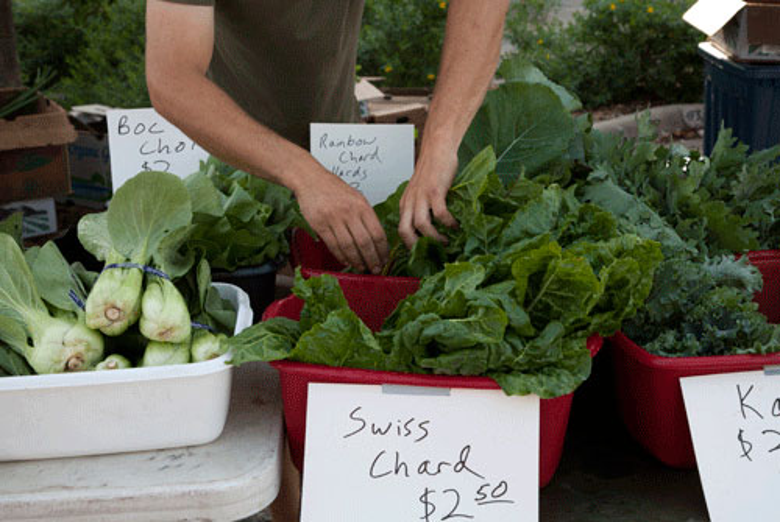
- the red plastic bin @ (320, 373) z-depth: 1.36 m
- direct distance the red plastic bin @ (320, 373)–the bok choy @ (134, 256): 0.30 m
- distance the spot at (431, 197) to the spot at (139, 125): 0.55 m
